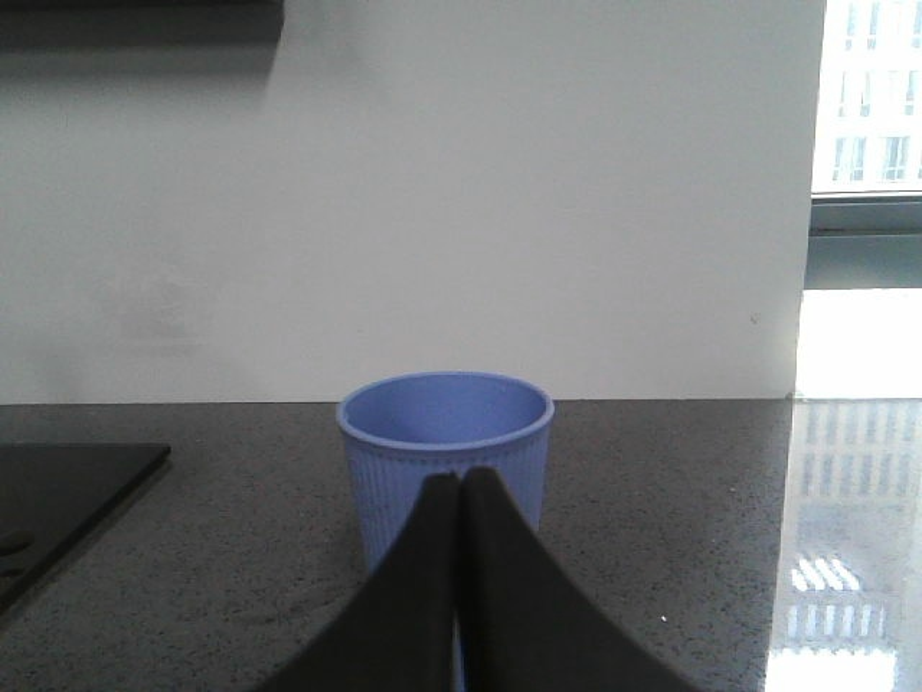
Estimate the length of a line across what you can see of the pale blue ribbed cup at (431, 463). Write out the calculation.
True size ≈ 7.3 cm
Edges: (352, 479), (548, 440)
Size in pixels = √((548 − 352)² + (479 − 440)²) = 200 px
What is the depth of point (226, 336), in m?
0.585
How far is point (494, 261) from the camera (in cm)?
56.2
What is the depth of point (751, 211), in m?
0.537
